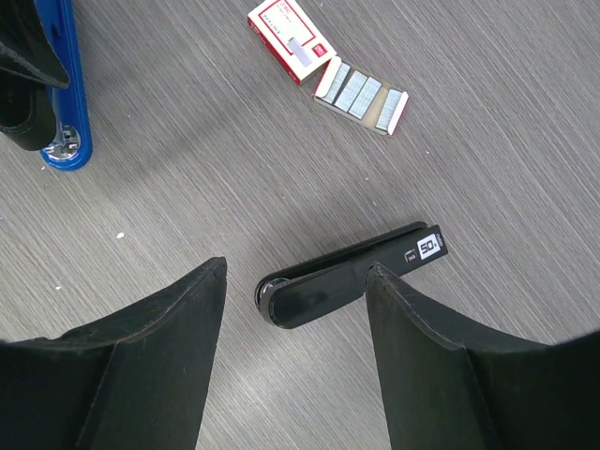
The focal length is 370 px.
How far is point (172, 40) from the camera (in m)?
0.298
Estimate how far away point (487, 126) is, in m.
0.316
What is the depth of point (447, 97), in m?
0.315
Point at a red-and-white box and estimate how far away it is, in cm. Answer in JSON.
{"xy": [279, 22], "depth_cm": 29.3}
